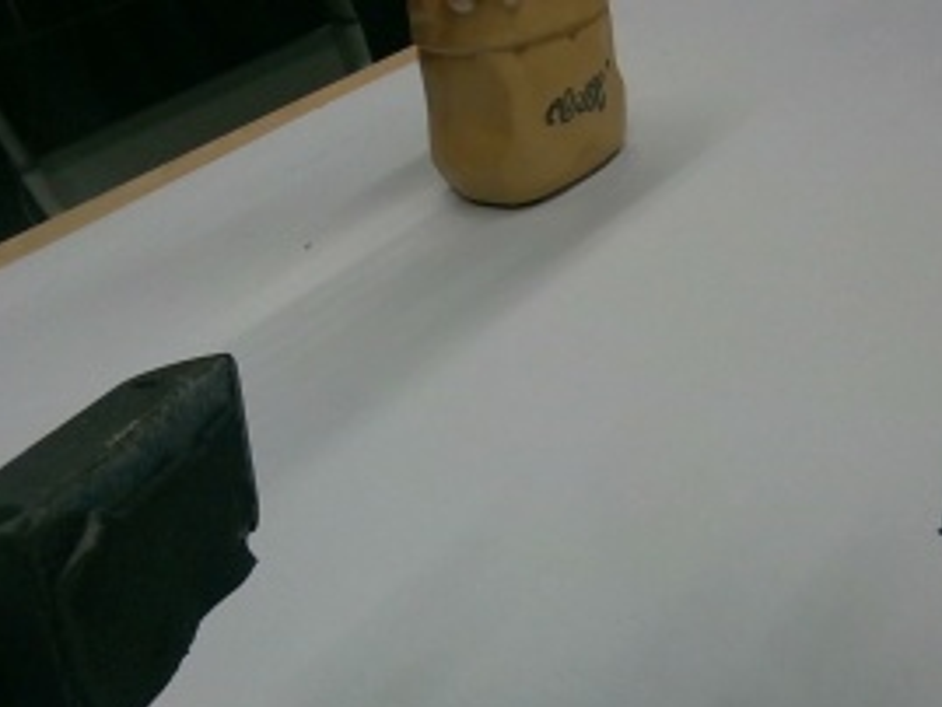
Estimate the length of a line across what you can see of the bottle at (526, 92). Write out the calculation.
Physical size ≈ 7.8 cm
Edge pixels: (428, 109), (622, 77)
Apparent size = √((622 - 428)² + (109 - 77)²) = 197 px
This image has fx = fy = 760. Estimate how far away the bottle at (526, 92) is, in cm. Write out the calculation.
Depth = focal length · physical size / apparent size = 760 · 7.8 / 197 = 30.1 cm
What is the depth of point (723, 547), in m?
0.169
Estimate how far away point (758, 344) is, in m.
0.218
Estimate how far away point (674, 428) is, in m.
0.199
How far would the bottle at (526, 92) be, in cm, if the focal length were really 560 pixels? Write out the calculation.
Depth = focal length · physical size / apparent size = 560 · 7.8 / 197 = 22.2 cm
